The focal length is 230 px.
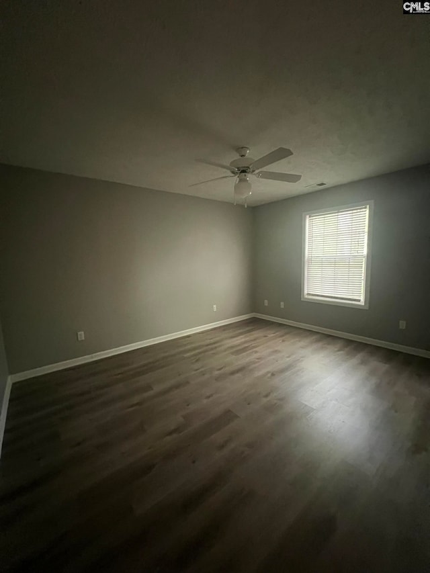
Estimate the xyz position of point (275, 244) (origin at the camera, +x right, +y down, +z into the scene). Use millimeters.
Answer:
(1315, -901, 4883)

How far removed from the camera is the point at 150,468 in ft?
5.10

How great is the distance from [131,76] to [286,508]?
2746 millimetres

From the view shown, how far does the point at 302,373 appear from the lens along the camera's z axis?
2.74 m

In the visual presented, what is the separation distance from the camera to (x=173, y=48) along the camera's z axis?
1241 mm

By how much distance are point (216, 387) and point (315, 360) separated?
1.49 meters

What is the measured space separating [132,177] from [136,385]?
2.74 metres

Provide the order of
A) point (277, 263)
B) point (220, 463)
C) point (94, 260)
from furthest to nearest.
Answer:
point (277, 263) → point (94, 260) → point (220, 463)

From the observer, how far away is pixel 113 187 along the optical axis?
10.9ft

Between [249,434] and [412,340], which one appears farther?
[412,340]

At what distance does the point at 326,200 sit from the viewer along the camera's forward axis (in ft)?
13.1

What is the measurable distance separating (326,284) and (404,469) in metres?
3.07

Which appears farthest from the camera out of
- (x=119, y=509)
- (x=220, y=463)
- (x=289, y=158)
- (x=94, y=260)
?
(x=94, y=260)

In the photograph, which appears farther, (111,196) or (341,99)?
(111,196)

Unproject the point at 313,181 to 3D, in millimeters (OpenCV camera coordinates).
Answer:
(1558, -1660, 3574)

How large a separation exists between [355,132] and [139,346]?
388 centimetres

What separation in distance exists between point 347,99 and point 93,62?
5.69 feet

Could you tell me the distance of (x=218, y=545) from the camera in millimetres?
1110

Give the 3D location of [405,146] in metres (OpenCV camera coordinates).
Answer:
(2.09, -1.54, 2.48)

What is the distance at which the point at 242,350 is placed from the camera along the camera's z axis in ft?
11.5

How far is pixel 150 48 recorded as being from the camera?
4.05ft

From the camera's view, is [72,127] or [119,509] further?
[72,127]

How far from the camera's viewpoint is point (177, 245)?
4.06m
